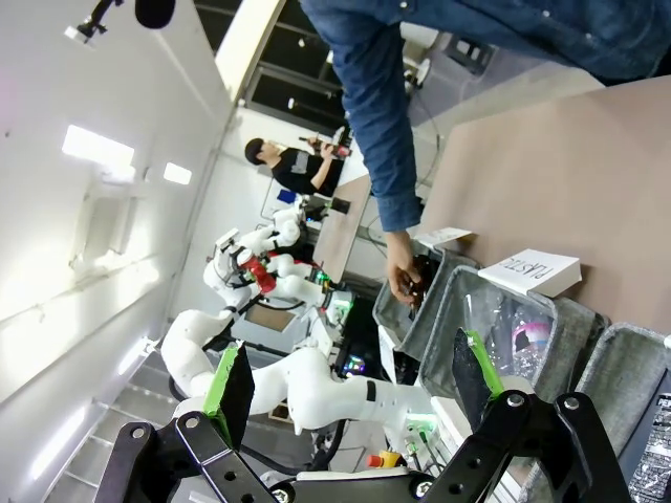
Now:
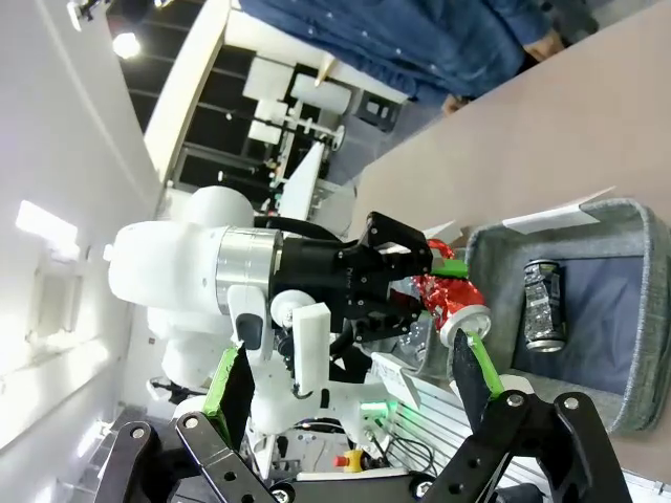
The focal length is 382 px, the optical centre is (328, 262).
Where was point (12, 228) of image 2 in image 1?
[58, 154]
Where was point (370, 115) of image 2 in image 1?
[460, 55]
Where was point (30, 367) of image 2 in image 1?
[73, 292]
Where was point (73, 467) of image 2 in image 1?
[111, 386]
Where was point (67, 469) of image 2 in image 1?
[104, 389]
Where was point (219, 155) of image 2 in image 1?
[295, 77]
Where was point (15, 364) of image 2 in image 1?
[55, 291]
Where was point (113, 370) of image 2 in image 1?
[166, 287]
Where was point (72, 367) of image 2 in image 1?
[120, 288]
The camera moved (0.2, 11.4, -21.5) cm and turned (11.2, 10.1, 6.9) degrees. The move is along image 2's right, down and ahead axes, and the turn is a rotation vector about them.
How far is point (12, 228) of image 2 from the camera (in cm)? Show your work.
Same point in image 1: (58, 154)
Lens distortion: too large to triangulate
Depth by eye: about 183.4 cm
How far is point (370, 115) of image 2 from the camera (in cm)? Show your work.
Same point in image 1: (460, 55)
Lens distortion: too large to triangulate
Depth by eye: about 288.3 cm
